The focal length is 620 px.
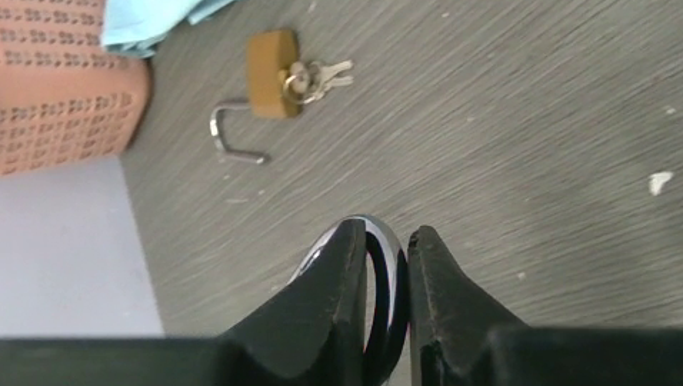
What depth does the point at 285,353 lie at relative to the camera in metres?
0.07

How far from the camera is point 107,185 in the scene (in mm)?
776

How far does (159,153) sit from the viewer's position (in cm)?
62.5

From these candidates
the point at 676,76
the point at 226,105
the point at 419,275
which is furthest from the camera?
the point at 226,105

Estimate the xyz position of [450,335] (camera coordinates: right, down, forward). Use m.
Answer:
(0.014, 0.018, 0.080)

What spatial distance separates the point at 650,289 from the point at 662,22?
10.2cm

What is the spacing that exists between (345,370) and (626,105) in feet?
0.62

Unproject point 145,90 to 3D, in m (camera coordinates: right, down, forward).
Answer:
(-0.186, -0.098, 0.606)

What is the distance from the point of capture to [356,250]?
0.12 meters

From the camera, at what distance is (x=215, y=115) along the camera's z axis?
0.50 meters

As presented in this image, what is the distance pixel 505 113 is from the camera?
0.28 m

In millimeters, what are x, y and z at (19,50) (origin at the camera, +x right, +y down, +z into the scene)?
(-266, -119, 532)

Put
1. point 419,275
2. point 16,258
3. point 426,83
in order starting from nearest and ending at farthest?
point 419,275 < point 426,83 < point 16,258

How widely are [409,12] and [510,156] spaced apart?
0.10 m

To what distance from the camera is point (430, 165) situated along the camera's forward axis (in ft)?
1.05

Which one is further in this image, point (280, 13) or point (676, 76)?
point (280, 13)

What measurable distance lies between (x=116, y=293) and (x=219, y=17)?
0.40 meters

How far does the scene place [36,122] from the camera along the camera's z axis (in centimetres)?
55.5

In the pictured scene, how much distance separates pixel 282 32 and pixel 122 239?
464mm

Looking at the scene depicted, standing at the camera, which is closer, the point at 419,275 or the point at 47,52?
the point at 419,275

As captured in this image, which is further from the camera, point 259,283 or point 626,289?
point 259,283

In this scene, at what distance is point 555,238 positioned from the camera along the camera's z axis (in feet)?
0.87

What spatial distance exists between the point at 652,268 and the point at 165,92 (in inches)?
18.63
